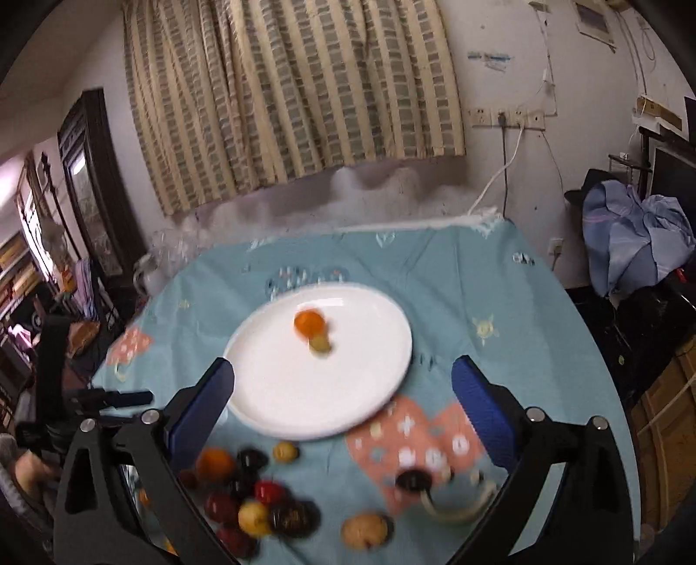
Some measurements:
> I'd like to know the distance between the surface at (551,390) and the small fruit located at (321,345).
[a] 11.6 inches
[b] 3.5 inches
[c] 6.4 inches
a
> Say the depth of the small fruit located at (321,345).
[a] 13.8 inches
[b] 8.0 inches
a
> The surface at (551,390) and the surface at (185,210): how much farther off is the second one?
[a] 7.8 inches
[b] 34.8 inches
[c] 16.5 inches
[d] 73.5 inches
b
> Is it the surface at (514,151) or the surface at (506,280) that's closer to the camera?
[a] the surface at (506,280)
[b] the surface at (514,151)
a
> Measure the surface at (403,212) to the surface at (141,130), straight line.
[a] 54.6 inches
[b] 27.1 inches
a
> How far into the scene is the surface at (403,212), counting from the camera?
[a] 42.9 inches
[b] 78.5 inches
a
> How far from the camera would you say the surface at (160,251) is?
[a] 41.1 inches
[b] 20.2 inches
a
